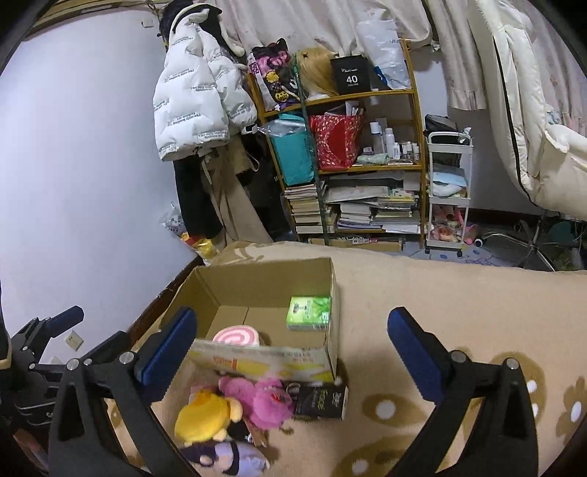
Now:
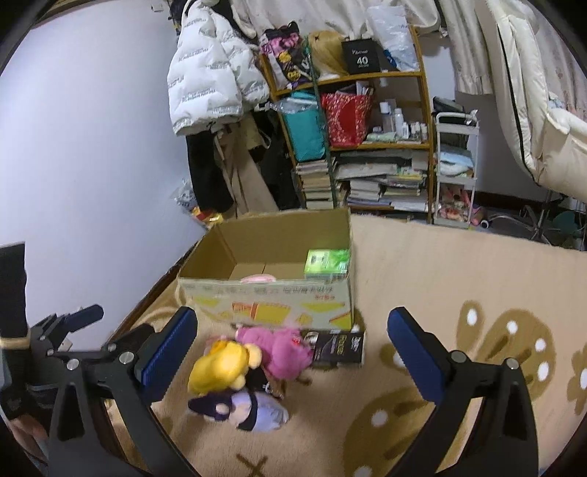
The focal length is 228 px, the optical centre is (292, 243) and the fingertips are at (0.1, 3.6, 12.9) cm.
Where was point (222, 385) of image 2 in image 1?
[206, 436]
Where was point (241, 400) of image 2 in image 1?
[224, 451]
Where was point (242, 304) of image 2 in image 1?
[223, 358]
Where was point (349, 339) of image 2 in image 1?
[330, 395]
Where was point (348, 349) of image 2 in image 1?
[329, 404]
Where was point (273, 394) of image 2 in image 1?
[256, 444]
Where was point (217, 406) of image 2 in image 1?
[201, 457]
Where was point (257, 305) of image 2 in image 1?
[237, 361]
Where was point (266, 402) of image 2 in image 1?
[247, 454]
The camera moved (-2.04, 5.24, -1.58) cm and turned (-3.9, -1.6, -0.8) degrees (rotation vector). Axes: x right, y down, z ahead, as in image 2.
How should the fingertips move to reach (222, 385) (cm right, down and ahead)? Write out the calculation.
In image 1: (206, 436)
Lens distortion: too large to triangulate
Depth ≈ 20.9 cm
Right of the camera ≈ -7.8 cm
Down from the camera ≈ 15.8 cm
Offset = (right, down, depth) - fingertips = (-7.8, 15.8, 20.9) - (0.1, 3.6, 12.9) = (-7.9, 12.2, 8.0) cm
Would closing now pinch that exact spot? no
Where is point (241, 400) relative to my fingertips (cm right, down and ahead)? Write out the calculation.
In image 1: (224, 451)
Lens distortion: too large to triangulate
Depth ≈ 20.0 cm
Right of the camera ≈ -5.5 cm
Down from the camera ≈ 17.0 cm
Offset = (right, down, depth) - fingertips = (-5.5, 17.0, 20.0) - (0.1, 3.6, 12.9) = (-5.6, 13.4, 7.1) cm
Would closing now pinch that exact spot? no
